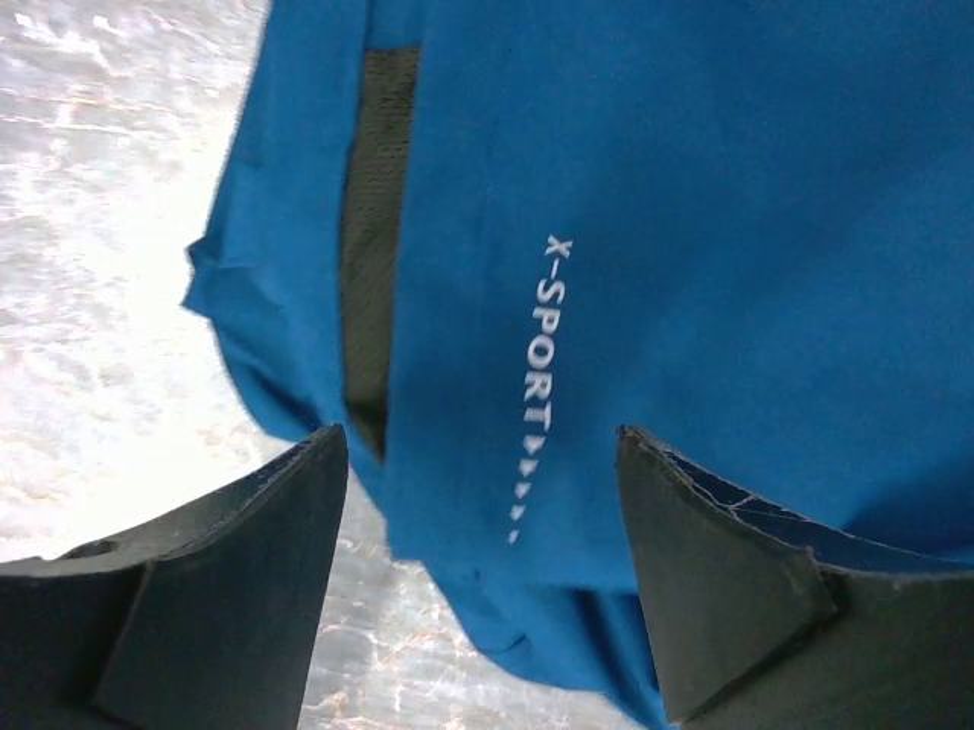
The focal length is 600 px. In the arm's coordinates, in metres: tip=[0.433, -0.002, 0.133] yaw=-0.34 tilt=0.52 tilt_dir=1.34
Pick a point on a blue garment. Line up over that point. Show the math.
Blue garment: at (688, 216)
Where the gripper would land: (485, 392)
Error right in the image ≈ 0.056 m
Error up in the image ≈ 0.049 m
Image right, in the arm's axes = (cos(yaw), sin(yaw)) = (cos(-0.34), sin(-0.34)) = (0.943, -0.333)
Image up, in the arm's axes = (-sin(yaw), cos(yaw)) = (0.333, 0.943)
Move = error right × image right + error up × image up = 0.056 × (0.943, -0.333) + 0.049 × (0.333, 0.943) = (0.069, 0.028) m
Target = tip + move = (0.433, -0.002) + (0.069, 0.028) = (0.502, 0.026) m
Length of the move = √(0.069² + 0.028²) = 0.074 m
Already lined up (within 0.02 m)? 0.074 ≥ 0.02, so no
